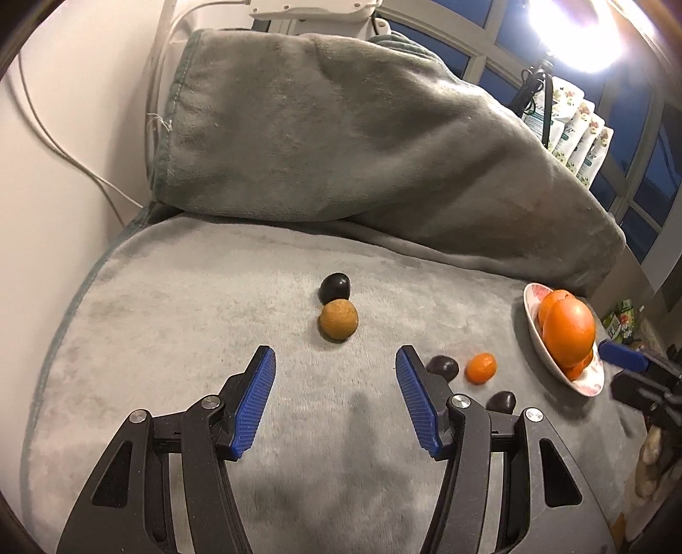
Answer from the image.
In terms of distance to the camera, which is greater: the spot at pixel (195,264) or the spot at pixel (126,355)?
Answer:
The spot at pixel (195,264).
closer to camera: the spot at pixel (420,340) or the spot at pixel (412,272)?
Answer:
The spot at pixel (420,340).
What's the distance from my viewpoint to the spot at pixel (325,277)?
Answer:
22.4cm.
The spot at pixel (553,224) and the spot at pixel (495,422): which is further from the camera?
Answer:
The spot at pixel (553,224).
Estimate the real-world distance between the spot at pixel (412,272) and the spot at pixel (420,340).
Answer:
8.6cm.
